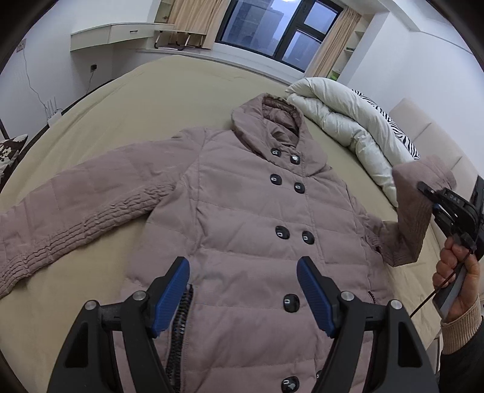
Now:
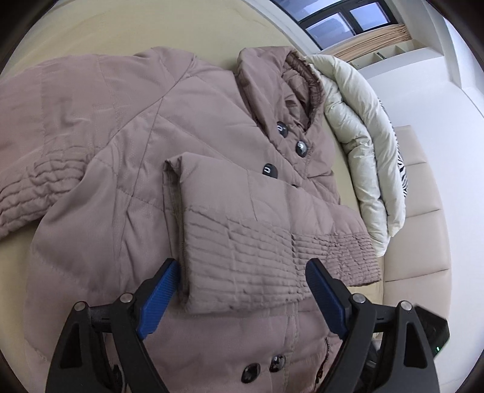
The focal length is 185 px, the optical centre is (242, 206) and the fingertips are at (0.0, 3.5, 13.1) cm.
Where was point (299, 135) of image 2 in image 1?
[289, 152]
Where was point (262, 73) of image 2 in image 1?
[248, 123]
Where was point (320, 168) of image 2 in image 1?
[315, 167]
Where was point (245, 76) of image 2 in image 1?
[239, 130]
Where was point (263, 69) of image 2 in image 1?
[249, 120]
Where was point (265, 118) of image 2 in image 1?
[260, 149]
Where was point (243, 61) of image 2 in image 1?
[234, 120]
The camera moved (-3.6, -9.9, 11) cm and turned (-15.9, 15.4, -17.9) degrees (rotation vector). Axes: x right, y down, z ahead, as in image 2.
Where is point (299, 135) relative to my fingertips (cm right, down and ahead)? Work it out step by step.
In image 1: (289, 152)
Lens distortion: small
With the camera's turn undone = (289, 152) rotated by (15.9, -15.4, 17.9) degrees = (265, 106)
Disparity in x = 265 - 299 = -34 px
Pixels from centre = 265 - 242 = 23 px
Depth = (focal length · move right - pixels from centre · move ahead) / disparity = (185 · (-3.6) - 23 · 11) / (-34) = (-666 - 253) / (-34) = -919 / (-34) = 27.0 cm
Right of the camera ≈ 9.0 cm
Down from the camera ≈ -11.3 cm
Offset = (right, down, depth) - fingertips = (9.0, -11.3, 27.0) - (0.0, 3.5, 13.1) = (9.0, -14.8, 13.9) cm
Between the fingers? no
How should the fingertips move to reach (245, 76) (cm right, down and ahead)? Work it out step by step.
In image 1: (239, 130)
Lens distortion: too large to triangulate
Depth by eye ≈ 20.1 cm
Right of the camera ≈ 0.4 cm
Down from the camera ≈ -17.2 cm
Offset = (right, down, depth) - fingertips = (0.4, -17.2, 20.1) - (0.0, 3.5, 13.1) = (0.4, -20.7, 7.0) cm
Between the fingers? no
